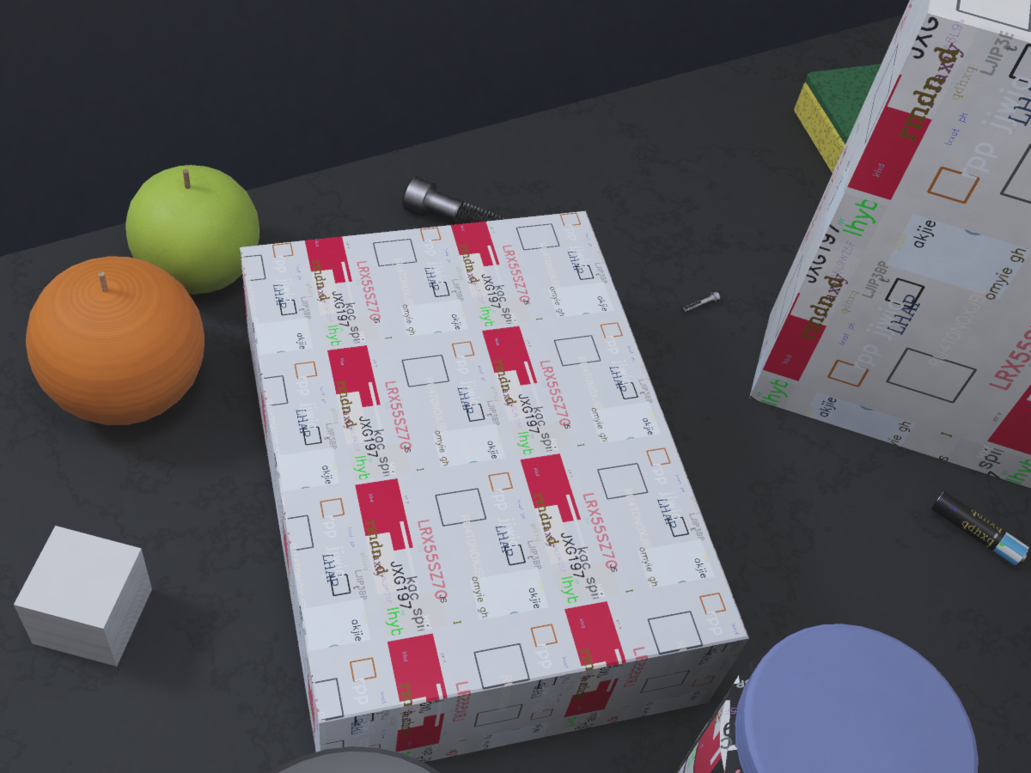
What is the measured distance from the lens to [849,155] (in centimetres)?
51.1

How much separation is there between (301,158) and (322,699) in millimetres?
667

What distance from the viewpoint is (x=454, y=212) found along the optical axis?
0.632 meters

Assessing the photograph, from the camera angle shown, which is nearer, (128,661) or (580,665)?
(580,665)

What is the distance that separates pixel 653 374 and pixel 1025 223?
191 mm

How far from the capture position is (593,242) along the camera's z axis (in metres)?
0.561

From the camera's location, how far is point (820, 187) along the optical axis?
69.4 cm

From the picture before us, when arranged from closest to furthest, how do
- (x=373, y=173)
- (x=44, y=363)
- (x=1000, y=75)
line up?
(x=1000, y=75), (x=44, y=363), (x=373, y=173)

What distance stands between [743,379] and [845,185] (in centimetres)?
14.0

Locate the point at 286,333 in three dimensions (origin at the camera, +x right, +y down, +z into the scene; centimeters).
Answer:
(-9.5, -2.2, 51.0)

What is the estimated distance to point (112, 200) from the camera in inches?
37.35

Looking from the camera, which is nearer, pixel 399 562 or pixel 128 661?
pixel 399 562

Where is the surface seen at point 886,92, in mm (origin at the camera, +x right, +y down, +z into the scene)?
(138, -109, 459)

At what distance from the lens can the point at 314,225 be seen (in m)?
0.633

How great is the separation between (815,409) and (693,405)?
5.8 centimetres

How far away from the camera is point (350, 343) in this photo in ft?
1.676

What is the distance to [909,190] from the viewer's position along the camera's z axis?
476mm

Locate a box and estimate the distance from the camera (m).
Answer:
(477, 490), 0.477 m

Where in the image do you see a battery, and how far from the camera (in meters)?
[980, 528], 0.560 meters
